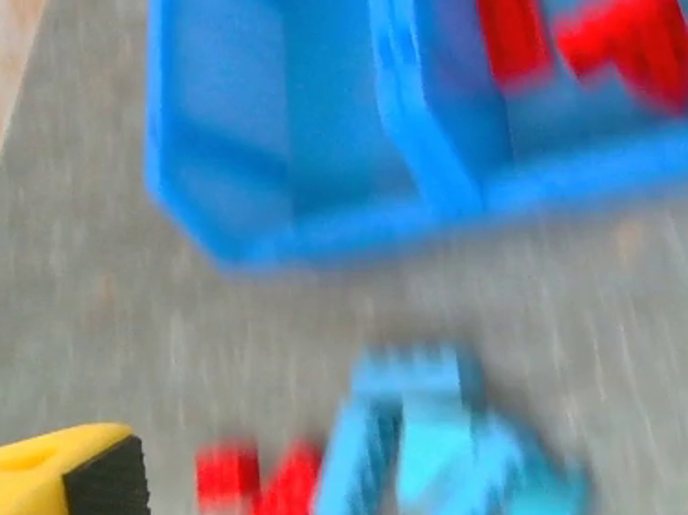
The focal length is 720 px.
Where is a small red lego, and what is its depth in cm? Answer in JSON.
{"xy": [229, 466], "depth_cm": 41.8}
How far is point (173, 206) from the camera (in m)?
0.377
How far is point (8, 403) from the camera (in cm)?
53.9
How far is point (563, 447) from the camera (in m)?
0.360
